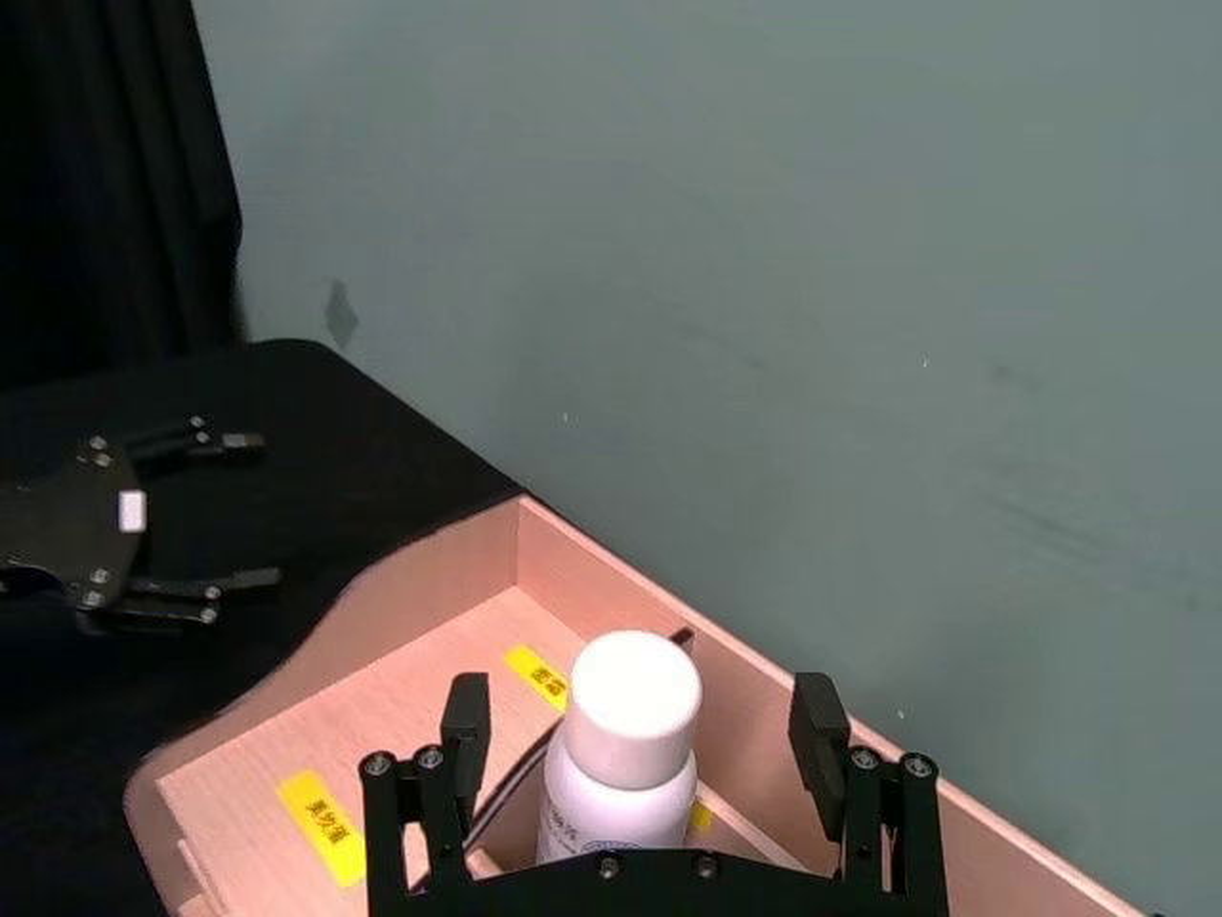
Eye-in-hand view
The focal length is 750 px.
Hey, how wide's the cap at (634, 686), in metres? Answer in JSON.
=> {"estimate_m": 0.032}
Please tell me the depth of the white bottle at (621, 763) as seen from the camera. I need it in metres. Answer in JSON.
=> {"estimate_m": 0.190}
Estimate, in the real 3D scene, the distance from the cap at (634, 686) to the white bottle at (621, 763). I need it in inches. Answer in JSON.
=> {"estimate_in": 0.8}
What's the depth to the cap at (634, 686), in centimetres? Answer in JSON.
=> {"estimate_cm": 19.5}
